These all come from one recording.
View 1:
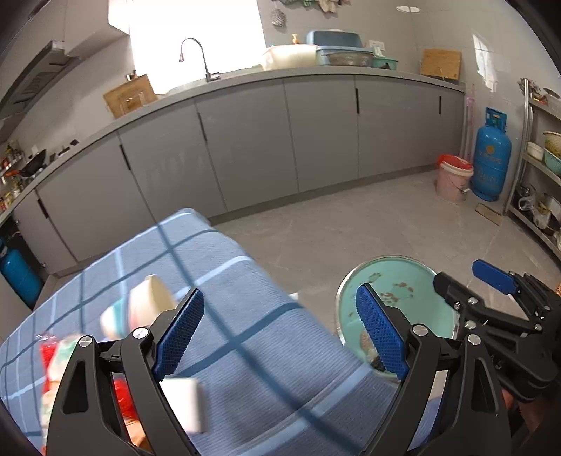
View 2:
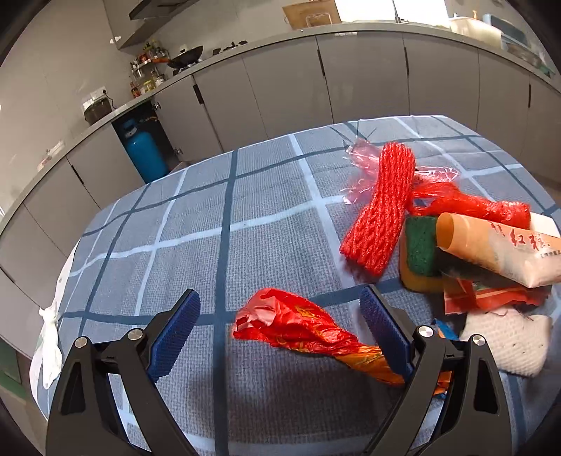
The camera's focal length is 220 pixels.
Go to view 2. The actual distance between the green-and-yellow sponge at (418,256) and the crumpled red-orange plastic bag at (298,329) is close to 9.4 cm.
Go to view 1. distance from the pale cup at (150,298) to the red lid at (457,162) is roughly 162.5 cm
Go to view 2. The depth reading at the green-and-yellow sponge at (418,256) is 12.3 cm.
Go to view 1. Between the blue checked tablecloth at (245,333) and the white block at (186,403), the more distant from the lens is the blue checked tablecloth.
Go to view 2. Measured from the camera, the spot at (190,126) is 138.8 cm away.
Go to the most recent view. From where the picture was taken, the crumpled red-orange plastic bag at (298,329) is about 10.1 cm away.
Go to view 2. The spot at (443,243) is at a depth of 9.3 cm.
